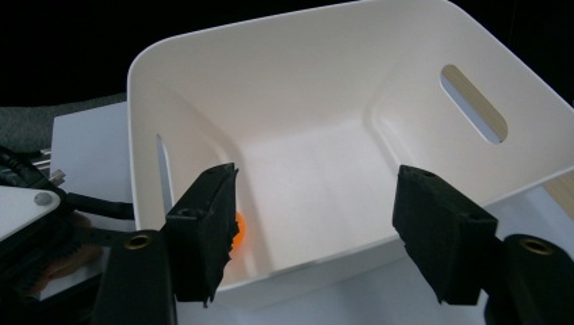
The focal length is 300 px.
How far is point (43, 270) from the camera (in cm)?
20.1
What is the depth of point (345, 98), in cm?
32.5
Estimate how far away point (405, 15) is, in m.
0.259
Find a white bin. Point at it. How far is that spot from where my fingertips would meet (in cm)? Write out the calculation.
Where the fingertips would meet: at (309, 179), depth ≈ 11.2 cm
White bin: at (299, 95), depth ≈ 30.4 cm
Ahead = object depth - fingertip depth = 30.4 - 11.2 = 19.2 cm
Right of the fingertips ≈ 0.5 cm
Down from the fingertips ≈ -7.5 cm
Straight-line distance = √(ahead² + right² + down²) = √(19.2² + 0.5² + (-7.5)²) = 20.6 cm
